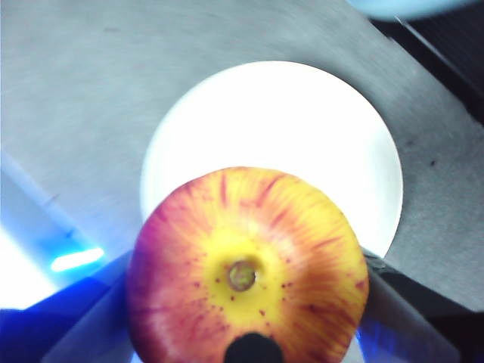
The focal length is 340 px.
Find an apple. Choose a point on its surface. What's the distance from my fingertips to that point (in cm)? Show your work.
Where the fingertips would meet: at (247, 246), depth ≈ 13.4 cm
Apple: at (246, 251), depth ≈ 8.6 cm
Ahead = object depth − fingertip depth = 8.6 − 13.4 = -4.8 cm
Right of the fingertips ≈ 0.0 cm
Down from the fingertips ≈ -0.8 cm
Total distance = √(ahead² + right² + down²) = √((-4.8)² + 0.0² + (-0.8)²) = 4.9 cm
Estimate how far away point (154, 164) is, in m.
0.282
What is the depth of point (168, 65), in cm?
30.2
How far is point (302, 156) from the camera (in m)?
0.288
